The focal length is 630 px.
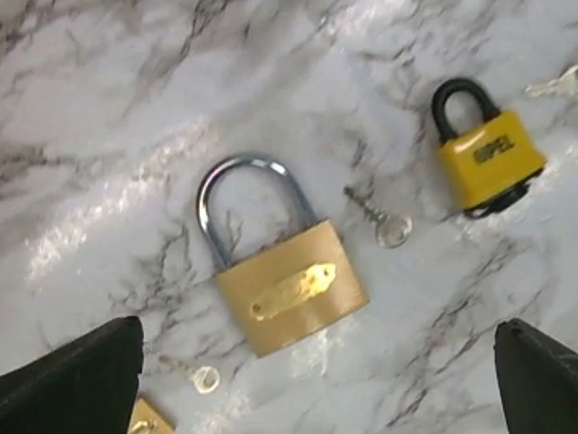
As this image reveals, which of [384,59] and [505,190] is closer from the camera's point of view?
[505,190]

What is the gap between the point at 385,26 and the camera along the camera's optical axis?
0.327 m

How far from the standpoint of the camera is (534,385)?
11.5cm

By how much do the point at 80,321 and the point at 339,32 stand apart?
0.662 feet

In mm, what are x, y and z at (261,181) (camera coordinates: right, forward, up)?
(-14, 332, 18)

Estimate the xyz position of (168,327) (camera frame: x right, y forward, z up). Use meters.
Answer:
(-0.064, 0.337, -0.059)

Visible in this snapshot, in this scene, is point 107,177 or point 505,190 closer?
point 505,190

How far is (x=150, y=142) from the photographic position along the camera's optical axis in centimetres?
32.8

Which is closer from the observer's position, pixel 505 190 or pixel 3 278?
pixel 505 190

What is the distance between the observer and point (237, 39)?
32.5cm

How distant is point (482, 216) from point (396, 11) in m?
0.115

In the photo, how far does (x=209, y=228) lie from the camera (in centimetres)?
33.2

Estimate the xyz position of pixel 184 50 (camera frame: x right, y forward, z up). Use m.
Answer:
(-0.052, 0.325, 0.083)

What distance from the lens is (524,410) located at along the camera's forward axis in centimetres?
12.1

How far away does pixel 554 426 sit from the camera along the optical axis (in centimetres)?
10.3

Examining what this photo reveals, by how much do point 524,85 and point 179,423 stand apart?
263 millimetres

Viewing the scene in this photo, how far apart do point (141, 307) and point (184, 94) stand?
11.2 centimetres

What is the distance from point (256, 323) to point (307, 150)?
0.094m

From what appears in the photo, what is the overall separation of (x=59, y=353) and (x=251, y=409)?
236mm

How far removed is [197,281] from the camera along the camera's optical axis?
1.099ft

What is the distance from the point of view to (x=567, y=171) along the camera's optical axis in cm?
33.8
